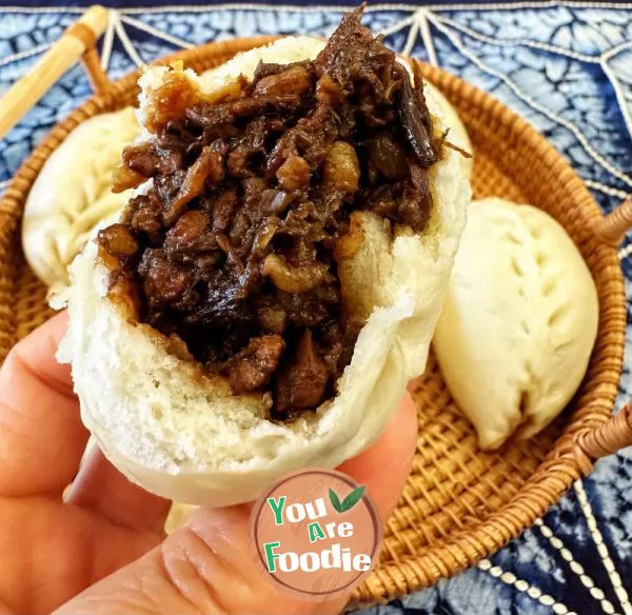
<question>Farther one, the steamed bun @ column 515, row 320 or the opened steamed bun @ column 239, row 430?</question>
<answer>the steamed bun</answer>
